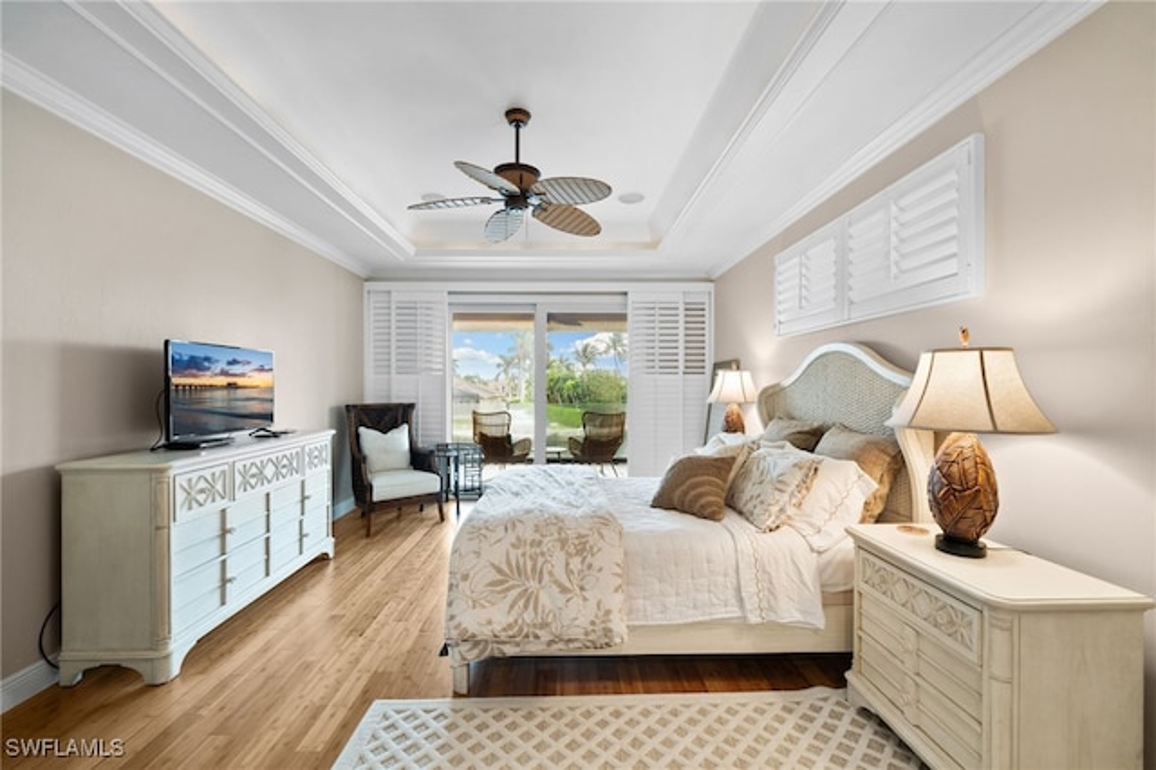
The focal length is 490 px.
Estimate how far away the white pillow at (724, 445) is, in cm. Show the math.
Edge pixels: (696, 448), (751, 450)
True span ≈ 37.4 cm
Apparent span = sqrt((751 - 696)^2 + (450 - 448)^2) = 55 px
Depth = focal length * true span / apparent span = 490 * 37.4 / 55 = 333.2 cm
